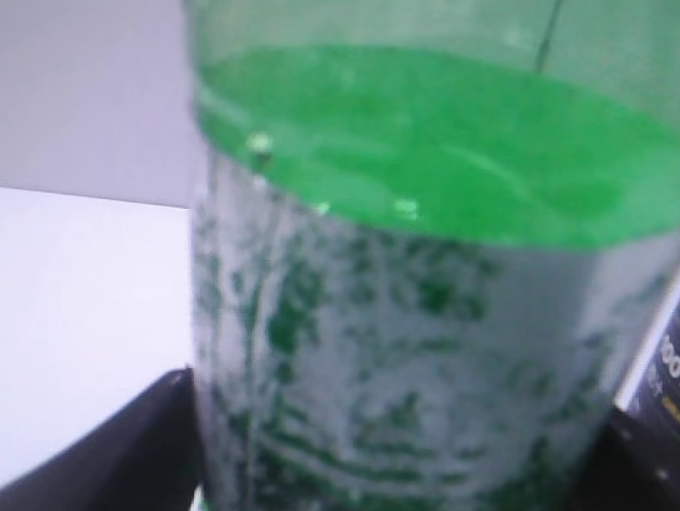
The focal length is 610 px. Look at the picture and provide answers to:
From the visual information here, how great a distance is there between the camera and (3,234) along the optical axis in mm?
295

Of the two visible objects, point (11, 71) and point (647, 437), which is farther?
point (11, 71)

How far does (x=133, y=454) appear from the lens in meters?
0.09

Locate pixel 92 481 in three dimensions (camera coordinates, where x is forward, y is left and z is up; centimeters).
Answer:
(7.9, 3.1, -2.9)

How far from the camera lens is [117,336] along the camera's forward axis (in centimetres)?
24.9

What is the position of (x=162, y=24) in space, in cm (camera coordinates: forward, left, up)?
(31.6, 9.1, 11.8)

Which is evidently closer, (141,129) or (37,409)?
(37,409)

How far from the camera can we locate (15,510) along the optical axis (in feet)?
0.24

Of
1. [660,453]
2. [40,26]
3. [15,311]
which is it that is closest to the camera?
[660,453]

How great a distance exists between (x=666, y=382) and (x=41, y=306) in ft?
0.76

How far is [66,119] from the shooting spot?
0.34 metres

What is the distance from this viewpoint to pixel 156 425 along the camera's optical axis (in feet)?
0.31

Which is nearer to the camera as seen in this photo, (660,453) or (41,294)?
(660,453)

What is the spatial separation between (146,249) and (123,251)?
0.035 ft

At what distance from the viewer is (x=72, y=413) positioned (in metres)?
0.21

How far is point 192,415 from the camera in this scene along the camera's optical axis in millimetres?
111

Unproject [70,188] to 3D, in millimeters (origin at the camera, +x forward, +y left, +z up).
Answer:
(354, 154, 38)

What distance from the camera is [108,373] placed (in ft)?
0.76

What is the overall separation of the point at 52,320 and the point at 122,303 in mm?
28

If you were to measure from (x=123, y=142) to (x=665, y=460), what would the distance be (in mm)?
322

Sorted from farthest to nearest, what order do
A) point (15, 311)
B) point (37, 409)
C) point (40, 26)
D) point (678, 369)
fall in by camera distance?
point (40, 26) > point (15, 311) > point (37, 409) > point (678, 369)

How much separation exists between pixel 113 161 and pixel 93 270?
0.297 ft
